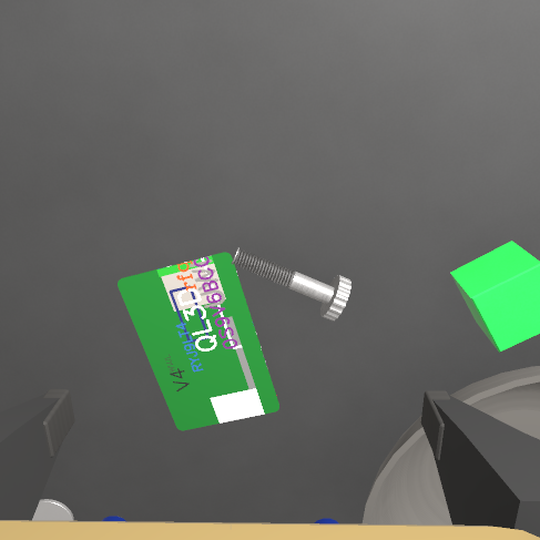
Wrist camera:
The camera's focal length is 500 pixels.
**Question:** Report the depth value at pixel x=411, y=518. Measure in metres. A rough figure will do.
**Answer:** 0.25 m.

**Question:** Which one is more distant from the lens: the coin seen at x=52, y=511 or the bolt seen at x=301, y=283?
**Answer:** The coin.

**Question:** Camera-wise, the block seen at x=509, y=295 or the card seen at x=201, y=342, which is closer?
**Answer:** The block.

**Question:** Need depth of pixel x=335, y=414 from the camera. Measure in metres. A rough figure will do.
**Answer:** 0.25 m.

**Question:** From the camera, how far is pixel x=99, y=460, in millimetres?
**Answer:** 265 mm.

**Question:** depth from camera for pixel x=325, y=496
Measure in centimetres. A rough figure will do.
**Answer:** 27 cm.

